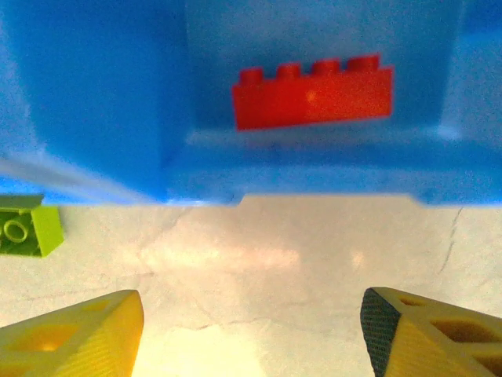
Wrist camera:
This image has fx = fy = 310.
What advance is still needed to bring the fingertips level with the green lego at (x=24, y=228)? Answer in a sentence.
=> Ignoring sideways offset, the green lego at (x=24, y=228) is ahead of the fingertips along the gripper's pointing direction by 3.1 in.
What advance is still needed to bring the fingertips level with the red brick at (x=314, y=92)? Answer in a sentence.
=> Ignoring sideways offset, the red brick at (x=314, y=92) is ahead of the fingertips along the gripper's pointing direction by 2.3 in.
Is the target, the red brick at (x=314, y=92), left or right of where the fingers are? Answer in a sentence.
=> With respect to the fingers, the red brick at (x=314, y=92) is located on the right.
I'm aiming for the green lego at (x=24, y=228): left or right from here? Answer in a sentence.
=> Relative to the gripper, the green lego at (x=24, y=228) is on the left.
